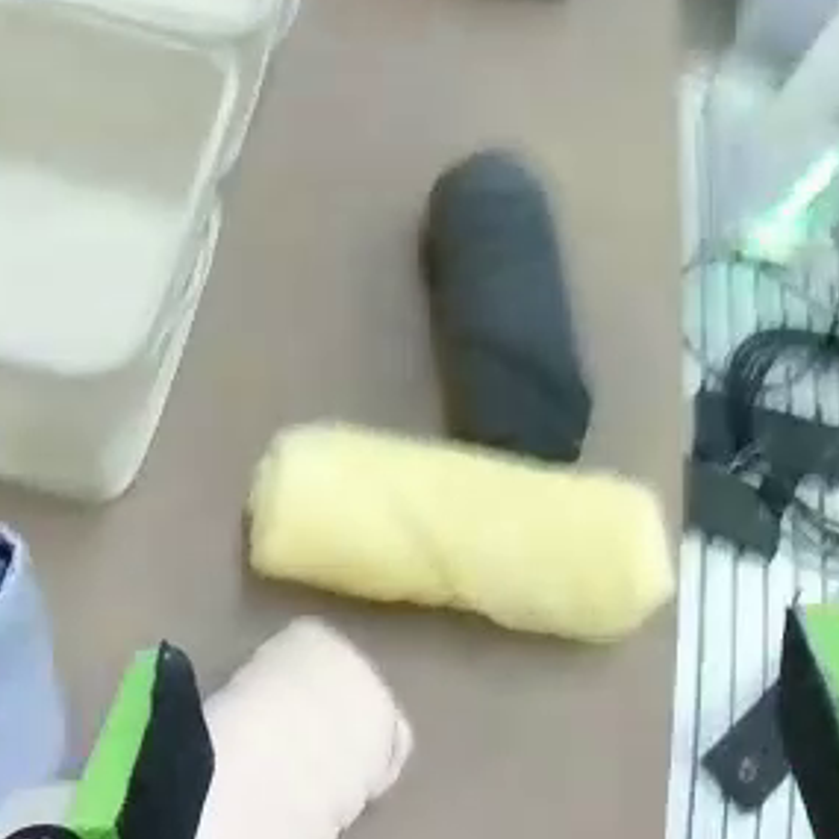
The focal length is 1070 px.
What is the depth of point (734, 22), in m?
2.41
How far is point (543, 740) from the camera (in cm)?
56.5
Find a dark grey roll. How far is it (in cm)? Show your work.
Position in the image: (516, 393)
Opposite edges: (430, 322), (567, 300)
Span in the image = √((567 − 430)² + (322 − 300)²) = 139 px
Actual span ≈ 8.5 cm
Depth = focal length × actual span ÷ span in the image = 1070 × 8.5 ÷ 139 = 65.4 cm
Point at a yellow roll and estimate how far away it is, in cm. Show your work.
Position in the image: (378, 516)
Opposite edges: (251, 492), (671, 572)
Span in the image = √((671 − 251)² + (572 − 492)²) = 428 px
Actual span ≈ 22.9 cm
Depth = focal length × actual span ÷ span in the image = 1070 × 22.9 ÷ 428 = 57.2 cm
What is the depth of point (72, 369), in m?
0.46
